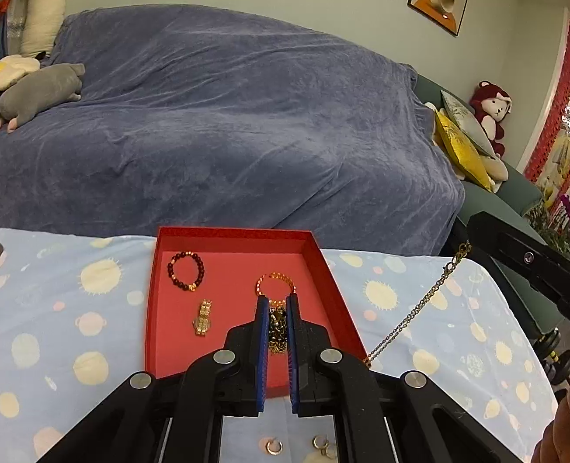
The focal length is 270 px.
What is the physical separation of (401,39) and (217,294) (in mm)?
1827

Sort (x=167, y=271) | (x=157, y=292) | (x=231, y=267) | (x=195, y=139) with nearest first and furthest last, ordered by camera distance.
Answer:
1. (x=157, y=292)
2. (x=167, y=271)
3. (x=231, y=267)
4. (x=195, y=139)

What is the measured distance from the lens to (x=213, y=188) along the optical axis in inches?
31.12

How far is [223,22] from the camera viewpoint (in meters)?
1.001

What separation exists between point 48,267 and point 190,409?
0.401 metres

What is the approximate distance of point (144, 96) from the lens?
908mm

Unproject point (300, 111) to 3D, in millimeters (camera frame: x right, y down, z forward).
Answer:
(71, -521, 1096)

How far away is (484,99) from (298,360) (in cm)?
238.2

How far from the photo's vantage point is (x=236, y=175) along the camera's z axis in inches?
31.27

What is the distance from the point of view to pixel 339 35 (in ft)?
4.082

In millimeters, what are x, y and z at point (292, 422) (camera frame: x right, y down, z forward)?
(9, 208, 242)

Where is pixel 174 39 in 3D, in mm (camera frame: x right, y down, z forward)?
(-485, -861, 910)

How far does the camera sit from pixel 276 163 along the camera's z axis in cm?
81.7

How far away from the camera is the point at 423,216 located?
1.042m

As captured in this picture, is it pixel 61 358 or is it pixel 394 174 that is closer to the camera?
pixel 61 358

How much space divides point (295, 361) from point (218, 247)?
34.7 cm

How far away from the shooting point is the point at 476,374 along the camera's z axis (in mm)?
334

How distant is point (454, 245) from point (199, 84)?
1348 millimetres

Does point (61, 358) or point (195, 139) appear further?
point (195, 139)

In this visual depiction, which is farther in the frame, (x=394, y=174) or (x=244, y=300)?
(x=394, y=174)

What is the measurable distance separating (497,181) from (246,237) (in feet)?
6.014

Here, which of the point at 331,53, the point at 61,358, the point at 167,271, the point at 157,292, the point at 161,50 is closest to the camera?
the point at 61,358

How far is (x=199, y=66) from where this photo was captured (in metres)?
0.935
